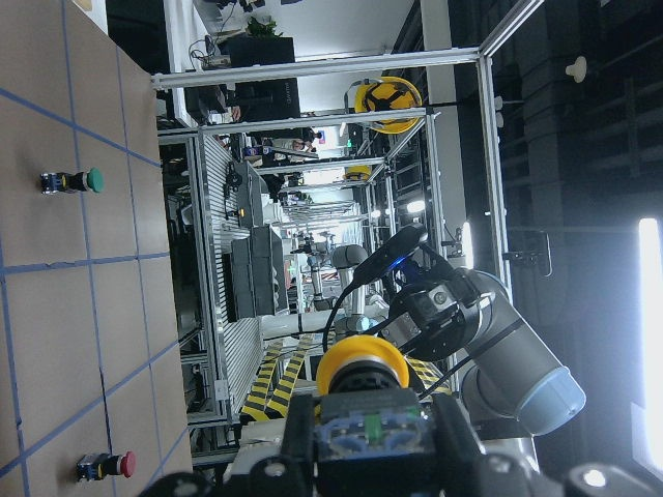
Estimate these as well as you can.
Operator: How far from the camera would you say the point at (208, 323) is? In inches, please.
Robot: 74.3 in
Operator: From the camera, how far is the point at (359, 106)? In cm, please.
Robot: 198.6 cm
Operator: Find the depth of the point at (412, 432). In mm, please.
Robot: 139 mm
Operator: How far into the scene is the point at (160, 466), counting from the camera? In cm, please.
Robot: 109.4 cm
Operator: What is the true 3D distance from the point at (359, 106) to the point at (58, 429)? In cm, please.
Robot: 162.8 cm
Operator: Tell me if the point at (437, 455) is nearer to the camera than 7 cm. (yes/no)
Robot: no
